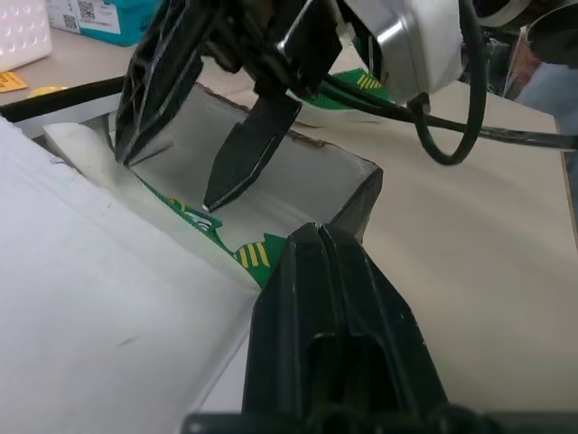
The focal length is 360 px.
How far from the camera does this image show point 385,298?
0.214ft

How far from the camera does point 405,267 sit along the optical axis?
23.9cm

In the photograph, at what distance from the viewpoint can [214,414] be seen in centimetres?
4.9

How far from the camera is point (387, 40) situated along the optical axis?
0.110m

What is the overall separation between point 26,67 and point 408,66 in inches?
15.00

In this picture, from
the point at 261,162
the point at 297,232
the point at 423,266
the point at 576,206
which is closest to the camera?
the point at 297,232

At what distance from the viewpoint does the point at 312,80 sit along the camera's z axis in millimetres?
147

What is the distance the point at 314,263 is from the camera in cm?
7.1

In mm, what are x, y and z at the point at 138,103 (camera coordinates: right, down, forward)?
(-54, -42, 130)

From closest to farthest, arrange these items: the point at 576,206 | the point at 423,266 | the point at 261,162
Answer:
the point at 261,162 → the point at 423,266 → the point at 576,206

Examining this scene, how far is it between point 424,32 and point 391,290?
0.083m

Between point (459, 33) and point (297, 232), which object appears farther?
point (459, 33)

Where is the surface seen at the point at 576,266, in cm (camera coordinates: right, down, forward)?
(23.2, 3.9, 28.3)

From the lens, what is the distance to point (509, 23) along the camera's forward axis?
0.657 feet

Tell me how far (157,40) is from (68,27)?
387 mm

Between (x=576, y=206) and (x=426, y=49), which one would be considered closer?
(x=426, y=49)

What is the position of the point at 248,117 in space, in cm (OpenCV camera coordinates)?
(-1.9, -4.8, 17.1)

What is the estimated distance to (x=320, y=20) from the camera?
0.428 feet

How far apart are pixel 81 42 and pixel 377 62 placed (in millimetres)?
419

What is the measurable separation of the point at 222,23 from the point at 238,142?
0.051 m

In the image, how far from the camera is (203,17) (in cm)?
12.4
